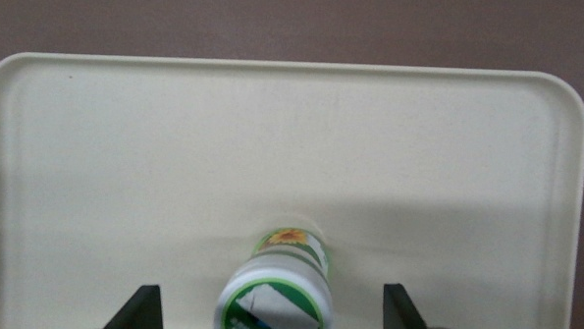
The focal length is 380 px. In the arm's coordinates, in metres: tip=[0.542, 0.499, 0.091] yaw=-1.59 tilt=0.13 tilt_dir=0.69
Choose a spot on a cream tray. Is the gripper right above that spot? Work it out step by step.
Cream tray: pixel (98, 168)
Where the gripper would land: (278, 276)
Offset right in the picture: about -0.134 m
Offset up in the picture: about 0.044 m
Picture right, in the arm's axes = (cos(yaw), sin(yaw)) = (cos(-1.59), sin(-1.59)) = (-0.019, -1.000)
Picture up, in the arm's axes = (-sin(yaw), cos(yaw)) = (1.000, -0.019)
Move = offset right * picture right + offset up * picture up = -0.134 * (-0.019, -1.000) + 0.044 * (1.000, -0.019) = (0.047, 0.133) m
New position = tip + move = (0.542, 0.499) + (0.047, 0.133) = (0.589, 0.632) m
Length of the move = sqrt(0.047^2 + 0.133^2) = 0.141 m
Lined up (within 0.02 m)? 0.141 >= 0.02, so no
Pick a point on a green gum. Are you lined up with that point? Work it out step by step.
Green gum: pixel (275, 324)
Where the gripper would land: (278, 276)
Offset right in the picture: about -0.002 m
Offset up in the picture: about -0.022 m
Picture right, in the arm's axes = (cos(yaw), sin(yaw)) = (cos(-1.59), sin(-1.59)) = (-0.019, -1.000)
Picture up, in the arm's axes = (-sin(yaw), cos(yaw)) = (1.000, -0.019)
Move = offset right * picture right + offset up * picture up = -0.002 * (-0.019, -1.000) + (-0.022) * (1.000, -0.019) = (-0.022, 0.002) m
New position = tip + move = (0.542, 0.499) + (-0.022, 0.002) = (0.520, 0.501) m
Length of the move = sqrt((-0.022)^2 + 0.002^2) = 0.022 m
Lined up (within 0.02 m)? 0.022 >= 0.02, so no
